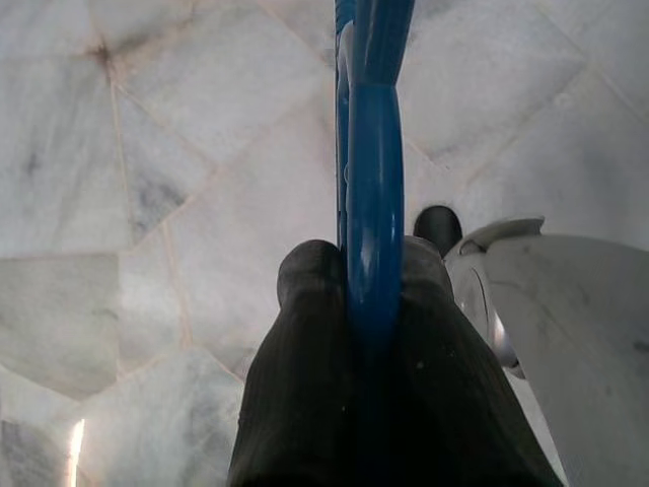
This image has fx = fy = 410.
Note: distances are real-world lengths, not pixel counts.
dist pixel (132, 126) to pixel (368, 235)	65.9 centimetres.
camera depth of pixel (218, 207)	61.5 centimetres.
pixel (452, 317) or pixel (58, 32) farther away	Pixel (58, 32).
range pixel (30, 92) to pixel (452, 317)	78.9 centimetres.
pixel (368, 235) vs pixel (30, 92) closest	Pixel (368, 235).
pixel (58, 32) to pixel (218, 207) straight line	36.8 centimetres.
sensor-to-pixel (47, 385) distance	68.2 centimetres.
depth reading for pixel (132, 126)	61.9 centimetres.
